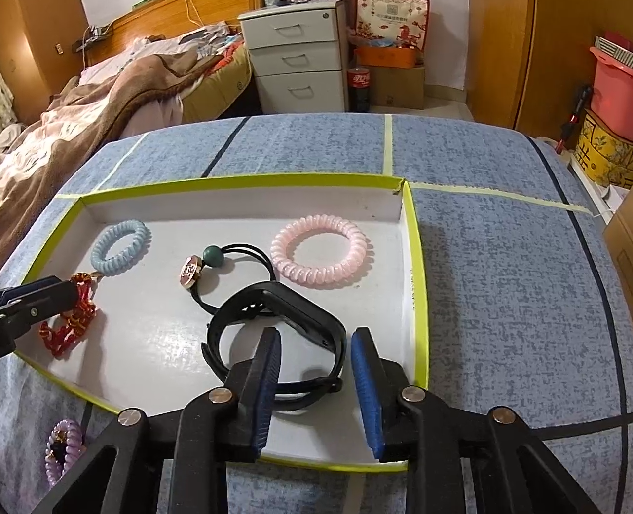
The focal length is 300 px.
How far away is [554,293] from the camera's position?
5.50 inches

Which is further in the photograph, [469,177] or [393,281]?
[469,177]

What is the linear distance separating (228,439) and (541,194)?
0.853ft

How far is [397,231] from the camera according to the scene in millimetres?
182

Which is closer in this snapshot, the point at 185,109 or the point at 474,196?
the point at 474,196

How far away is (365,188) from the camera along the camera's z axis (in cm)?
17.6

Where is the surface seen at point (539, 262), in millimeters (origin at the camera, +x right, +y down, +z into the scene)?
(140, 3, 154)

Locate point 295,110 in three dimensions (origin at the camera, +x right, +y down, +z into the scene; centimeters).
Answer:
(-9.4, -65.8, 124.7)

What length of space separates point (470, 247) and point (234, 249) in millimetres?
144

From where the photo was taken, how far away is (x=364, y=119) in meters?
0.28

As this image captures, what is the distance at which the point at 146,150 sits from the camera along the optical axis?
0.31 m

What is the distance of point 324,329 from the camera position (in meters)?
0.13

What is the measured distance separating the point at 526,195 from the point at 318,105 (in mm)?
1205

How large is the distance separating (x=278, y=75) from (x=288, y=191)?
3.905ft

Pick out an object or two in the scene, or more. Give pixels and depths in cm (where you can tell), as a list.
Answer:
- black wristband (304,310): 13.4 cm
- blue tabletop (513,276): 15.2 cm
- purple coil band (62,448)

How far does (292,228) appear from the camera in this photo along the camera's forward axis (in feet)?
0.60

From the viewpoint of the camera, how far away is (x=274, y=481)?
0.10 m

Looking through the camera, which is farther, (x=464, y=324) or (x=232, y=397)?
(x=464, y=324)
